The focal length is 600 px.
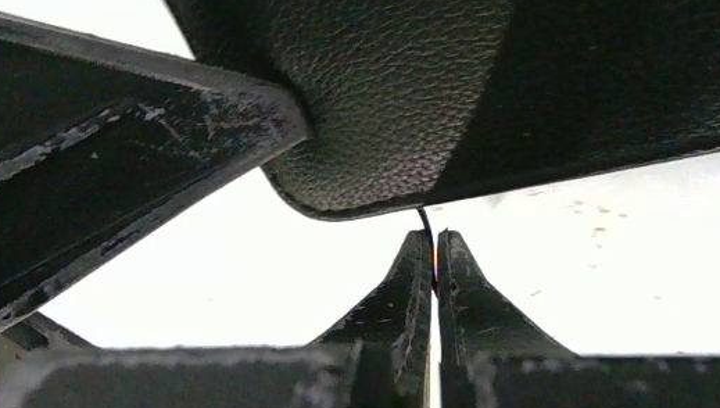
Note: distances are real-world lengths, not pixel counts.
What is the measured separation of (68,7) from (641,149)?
0.568 feet

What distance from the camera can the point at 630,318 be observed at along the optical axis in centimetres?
15.1

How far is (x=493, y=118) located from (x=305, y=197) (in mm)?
61

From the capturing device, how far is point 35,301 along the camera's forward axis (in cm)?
12.2

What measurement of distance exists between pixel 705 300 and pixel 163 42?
0.542 feet

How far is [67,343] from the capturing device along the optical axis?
0.323m

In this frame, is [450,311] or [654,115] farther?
[654,115]

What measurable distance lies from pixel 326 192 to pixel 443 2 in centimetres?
6.2

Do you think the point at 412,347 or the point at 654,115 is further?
the point at 654,115

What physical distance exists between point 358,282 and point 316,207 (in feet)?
0.124

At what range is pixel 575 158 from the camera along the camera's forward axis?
127mm

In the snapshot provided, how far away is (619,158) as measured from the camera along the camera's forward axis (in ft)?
0.401

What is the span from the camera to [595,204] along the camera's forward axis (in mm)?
139

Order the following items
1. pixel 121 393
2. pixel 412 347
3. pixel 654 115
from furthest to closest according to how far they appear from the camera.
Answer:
pixel 654 115 → pixel 412 347 → pixel 121 393

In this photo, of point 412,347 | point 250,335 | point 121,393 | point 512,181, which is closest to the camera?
point 121,393

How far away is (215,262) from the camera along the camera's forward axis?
0.227 metres

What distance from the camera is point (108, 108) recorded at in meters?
0.127

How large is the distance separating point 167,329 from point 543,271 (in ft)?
0.574

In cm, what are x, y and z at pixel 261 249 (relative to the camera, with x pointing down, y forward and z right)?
(1.5, 21.0, -3.2)

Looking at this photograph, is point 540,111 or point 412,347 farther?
point 540,111

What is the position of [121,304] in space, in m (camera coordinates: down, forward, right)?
(0.043, 0.277, -0.102)

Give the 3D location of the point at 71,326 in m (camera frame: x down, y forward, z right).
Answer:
(0.059, 0.312, -0.138)

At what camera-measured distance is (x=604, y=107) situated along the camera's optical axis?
118 mm
